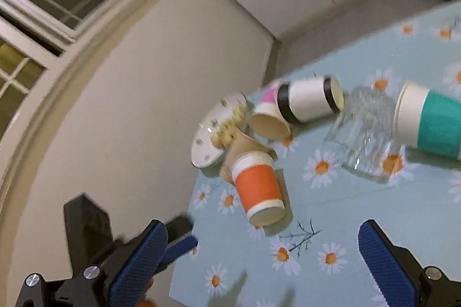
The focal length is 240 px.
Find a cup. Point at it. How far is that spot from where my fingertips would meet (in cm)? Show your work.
Where the fingertips would meet: at (262, 223), depth ~ 12.9 cm
Cup: at (253, 175), depth ~ 34.0 cm
Ahead = object depth - fingertip depth = 34.0 - 12.9 = 21.1 cm
Right of the fingertips ~ -1.0 cm
Down from the fingertips ~ -1.1 cm
Distance = sqrt(ahead**2 + right**2 + down**2) = sqrt(21.1**2 + (-1.0)**2 + (-1.1)**2) = 21.2 cm
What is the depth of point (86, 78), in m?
0.64
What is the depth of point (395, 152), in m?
0.26
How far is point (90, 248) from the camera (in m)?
0.18
